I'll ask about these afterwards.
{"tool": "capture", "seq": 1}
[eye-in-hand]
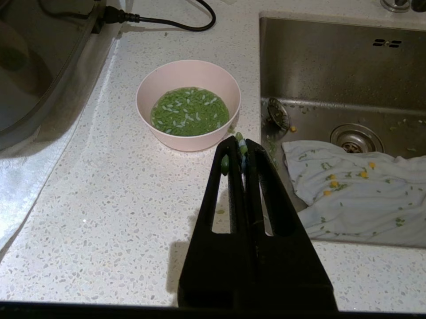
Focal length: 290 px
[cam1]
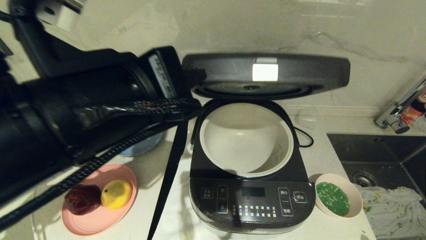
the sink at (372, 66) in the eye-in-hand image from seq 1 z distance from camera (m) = 0.579
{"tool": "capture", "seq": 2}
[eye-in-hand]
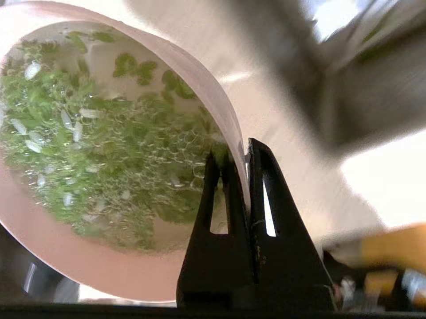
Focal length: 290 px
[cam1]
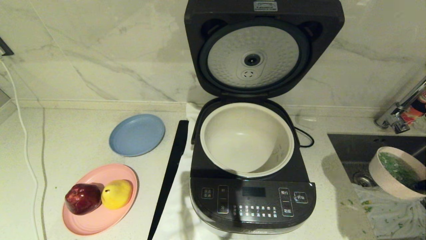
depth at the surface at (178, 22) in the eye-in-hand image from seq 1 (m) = 0.476
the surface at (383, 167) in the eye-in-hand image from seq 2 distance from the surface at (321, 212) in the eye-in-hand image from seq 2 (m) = 0.082
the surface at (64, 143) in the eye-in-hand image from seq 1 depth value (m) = 0.349
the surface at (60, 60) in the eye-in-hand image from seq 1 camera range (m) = 0.308
